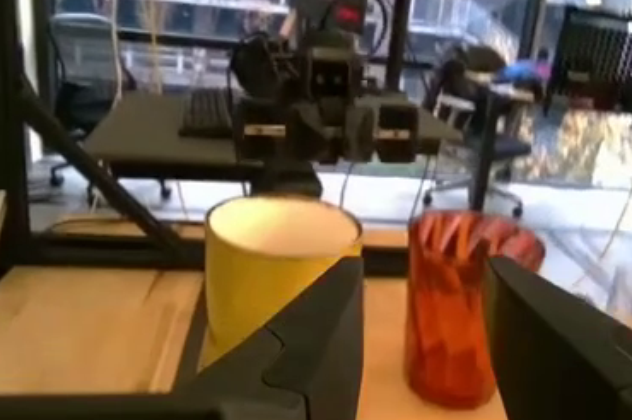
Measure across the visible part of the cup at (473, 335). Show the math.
Real size ≈ 13.4 cm
Opposite edges: (471, 409), (477, 213)
Apparent size = √((477 − 471)² + (409 − 213)²) = 196 px
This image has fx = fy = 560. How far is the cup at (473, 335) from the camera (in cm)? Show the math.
Distance = focal length × real size ÷ apparent size = 560 × 13.4 ÷ 196 = 38.3 cm
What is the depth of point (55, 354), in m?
0.594
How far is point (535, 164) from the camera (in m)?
4.481
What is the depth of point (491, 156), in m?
3.530
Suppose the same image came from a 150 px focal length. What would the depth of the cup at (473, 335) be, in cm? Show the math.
Distance = focal length × real size ÷ apparent size = 150 × 13.4 ÷ 196 = 10.3 cm
